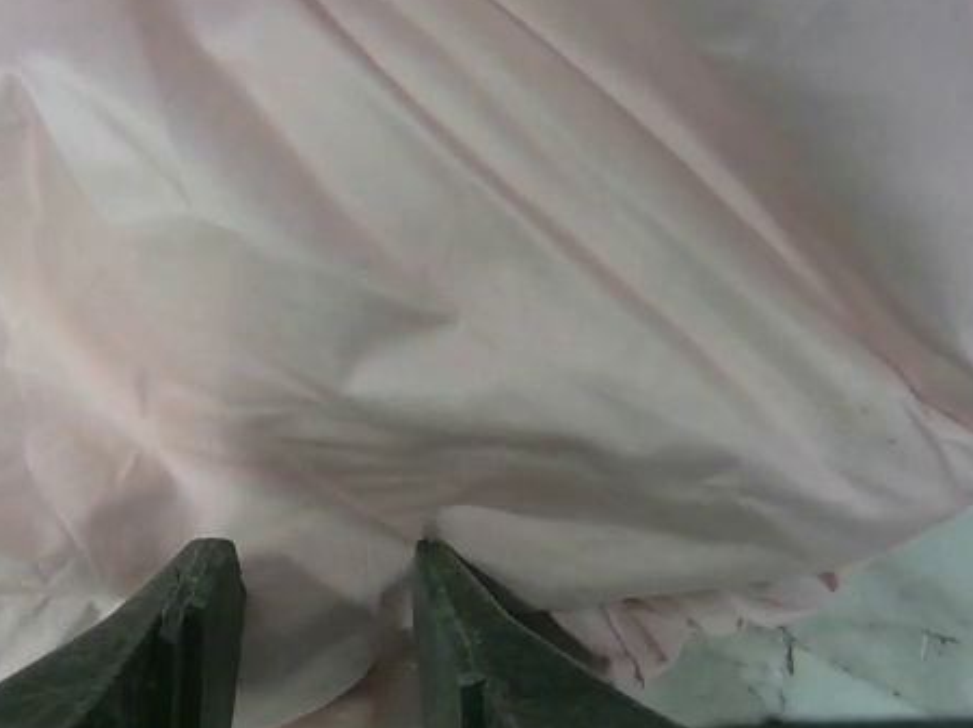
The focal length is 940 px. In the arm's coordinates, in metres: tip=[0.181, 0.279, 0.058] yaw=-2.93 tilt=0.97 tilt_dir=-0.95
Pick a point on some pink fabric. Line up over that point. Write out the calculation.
Pink fabric: pixel (589, 243)
Where the gripper would land: (322, 561)
Gap right in the image: about 0.049 m
Gap up in the image: about 0.042 m
Image right, in the arm's axes = (cos(yaw), sin(yaw)) = (cos(-2.93), sin(-2.93)) = (-0.978, -0.210)
Image up, in the arm's axes = (-sin(yaw), cos(yaw)) = (0.210, -0.978)
Move = gap right * image right + gap up * image up = 0.049 * (-0.978, -0.210) + 0.042 * (0.210, -0.978) = (-0.039, -0.051) m
Target = tip + move = (0.181, 0.279) + (-0.039, -0.051) = (0.142, 0.228) m
Length of the move = sqrt((-0.039)^2 + (-0.051)^2) = 0.064 m
Lined up to begin with (within 0.02 m)? 0.064 >= 0.02, so no
